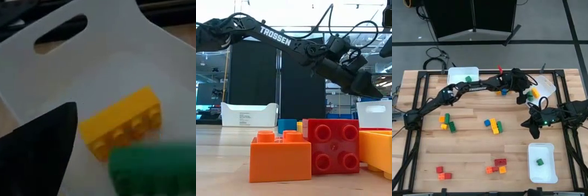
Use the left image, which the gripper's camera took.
[request] quick check: the long green block at x=158, y=169 or the long yellow block at x=120, y=122 closer to cam?
[reply] long green block
[request] What does the long yellow block at x=120, y=122 measure lengthwise? (in mm) Number only.
[reply] 61
[request] What is the Euclidean distance between the long yellow block at x=120, y=122 and the long green block at x=158, y=169? (in mm) Number only.
[reply] 46
